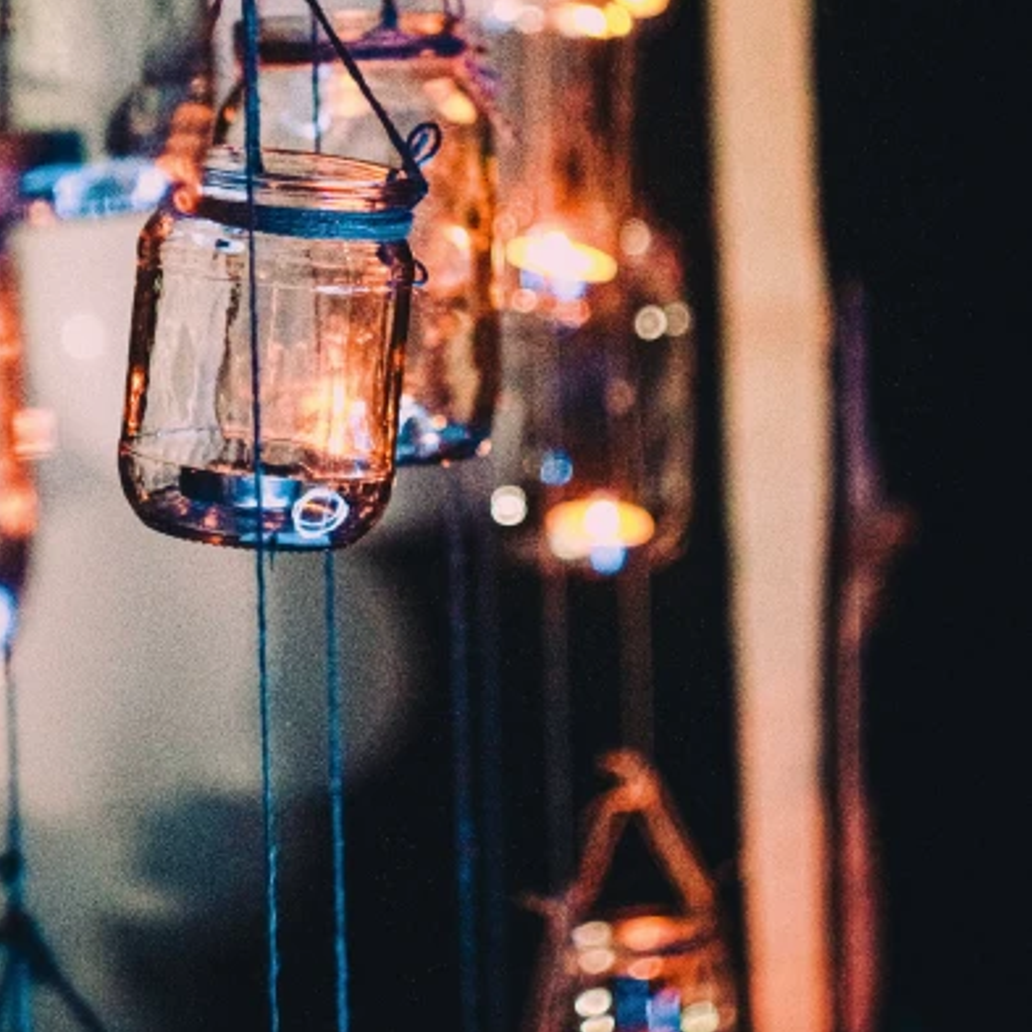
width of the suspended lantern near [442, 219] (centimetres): 7.8
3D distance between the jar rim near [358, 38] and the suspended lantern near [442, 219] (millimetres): 76
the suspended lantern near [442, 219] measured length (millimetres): 129
